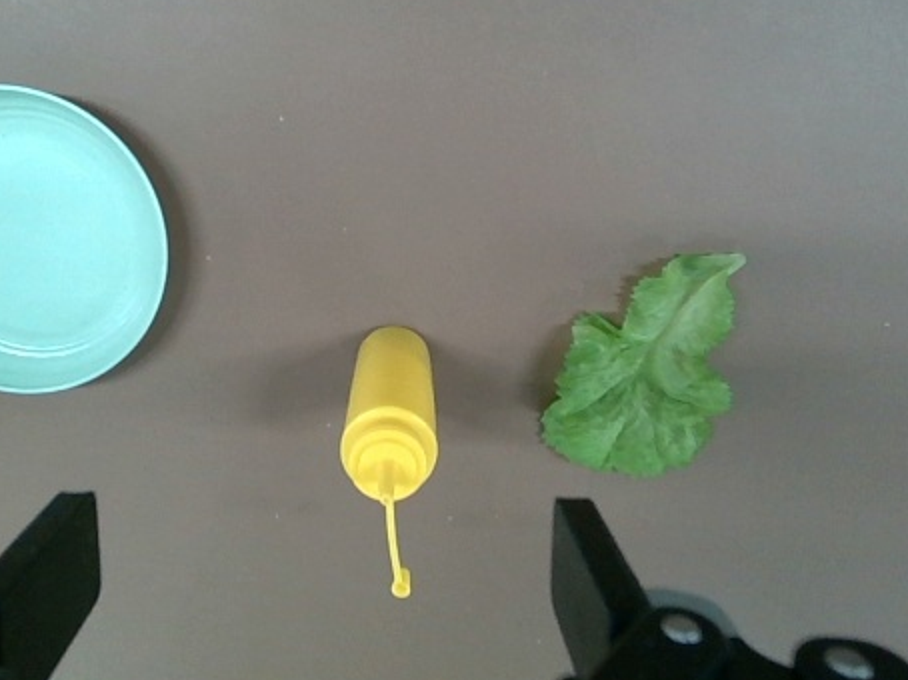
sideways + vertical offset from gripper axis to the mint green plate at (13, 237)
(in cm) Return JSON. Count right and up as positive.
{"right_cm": -22.6, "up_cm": 1.8}
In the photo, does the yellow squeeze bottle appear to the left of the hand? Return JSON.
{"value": false}
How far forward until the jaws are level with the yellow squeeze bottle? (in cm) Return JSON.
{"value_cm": 17.9}
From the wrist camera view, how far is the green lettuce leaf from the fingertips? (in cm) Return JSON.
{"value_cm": 37.7}
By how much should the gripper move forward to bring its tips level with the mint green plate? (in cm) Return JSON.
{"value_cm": 34.3}
